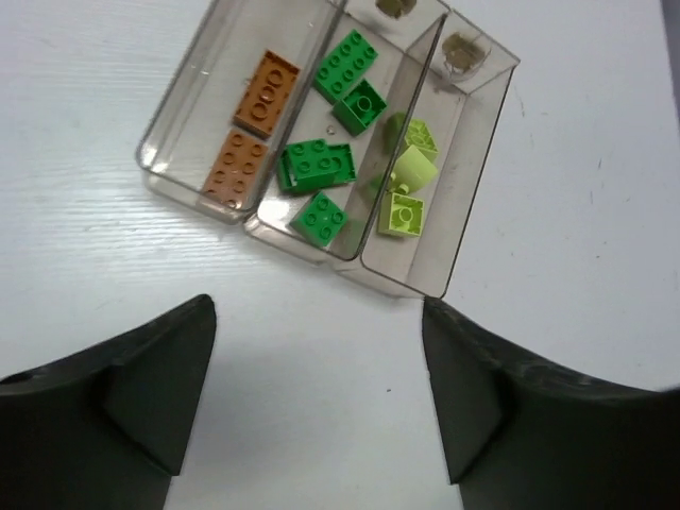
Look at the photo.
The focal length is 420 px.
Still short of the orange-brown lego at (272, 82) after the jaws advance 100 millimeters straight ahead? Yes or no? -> Yes.
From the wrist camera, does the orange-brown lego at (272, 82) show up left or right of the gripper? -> Left.
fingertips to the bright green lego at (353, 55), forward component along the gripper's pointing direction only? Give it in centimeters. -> 28.2 centimeters.
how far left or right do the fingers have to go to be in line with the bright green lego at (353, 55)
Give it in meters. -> Right 0.022 meters.
